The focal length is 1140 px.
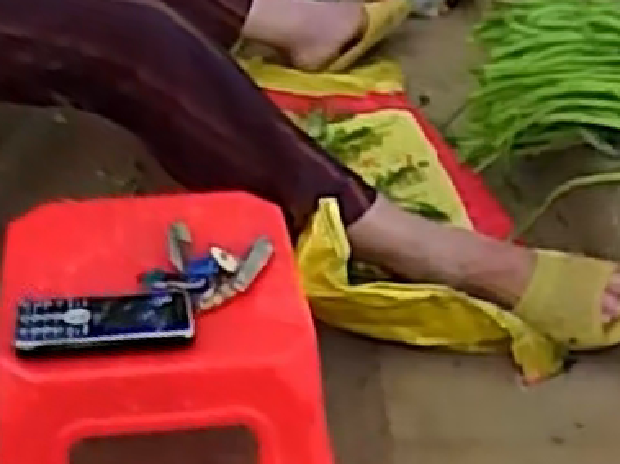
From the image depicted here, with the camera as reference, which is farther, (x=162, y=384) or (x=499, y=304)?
(x=499, y=304)

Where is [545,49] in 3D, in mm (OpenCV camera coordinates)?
(237, -184, 1183)

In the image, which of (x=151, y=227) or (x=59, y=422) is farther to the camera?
(x=151, y=227)

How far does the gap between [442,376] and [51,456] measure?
47.5 centimetres

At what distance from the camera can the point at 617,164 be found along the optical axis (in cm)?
122.1

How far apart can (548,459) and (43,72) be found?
1.876 feet

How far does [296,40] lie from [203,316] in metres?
0.862

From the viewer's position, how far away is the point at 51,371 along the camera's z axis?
2.491ft

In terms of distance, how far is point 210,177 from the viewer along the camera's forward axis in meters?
1.045

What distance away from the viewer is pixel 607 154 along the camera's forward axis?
1.226 metres

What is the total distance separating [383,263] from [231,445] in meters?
0.367

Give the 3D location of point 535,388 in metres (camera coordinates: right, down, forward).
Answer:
(0.217, 0.151, 1.119)

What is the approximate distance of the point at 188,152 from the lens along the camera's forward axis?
103.5cm

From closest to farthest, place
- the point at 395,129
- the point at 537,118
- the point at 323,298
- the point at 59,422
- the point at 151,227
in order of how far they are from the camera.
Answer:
the point at 59,422 → the point at 151,227 → the point at 323,298 → the point at 537,118 → the point at 395,129

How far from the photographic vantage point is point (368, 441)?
1.051 m

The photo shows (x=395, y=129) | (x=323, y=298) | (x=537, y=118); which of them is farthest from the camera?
(x=395, y=129)

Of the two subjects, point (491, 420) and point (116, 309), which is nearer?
point (116, 309)

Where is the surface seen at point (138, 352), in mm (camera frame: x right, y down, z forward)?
(-116, 81, 760)

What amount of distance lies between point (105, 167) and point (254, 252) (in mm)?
629

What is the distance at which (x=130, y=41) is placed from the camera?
972mm

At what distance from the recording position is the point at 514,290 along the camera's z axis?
1.104 m

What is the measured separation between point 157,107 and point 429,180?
1.463 ft

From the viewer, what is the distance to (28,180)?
1.447 m
